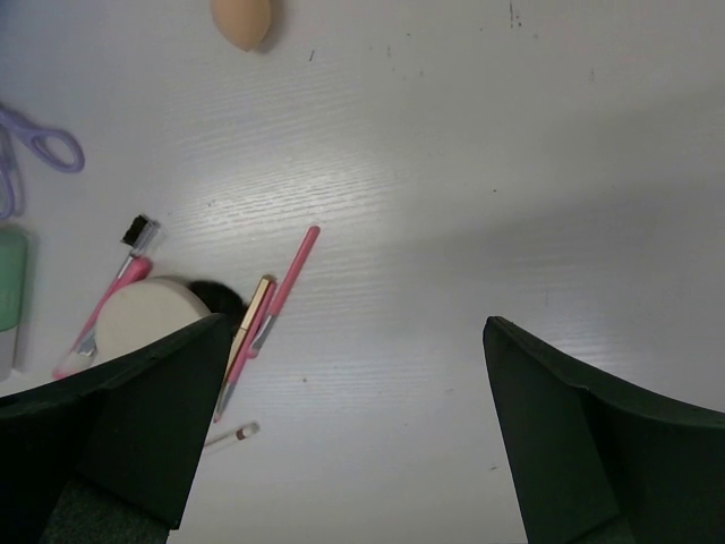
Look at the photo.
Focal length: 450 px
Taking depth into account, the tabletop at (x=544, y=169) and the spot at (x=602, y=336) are 107 mm apart.
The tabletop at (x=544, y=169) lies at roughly 255 mm from the camera.
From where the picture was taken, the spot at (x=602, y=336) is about 268 mm away.
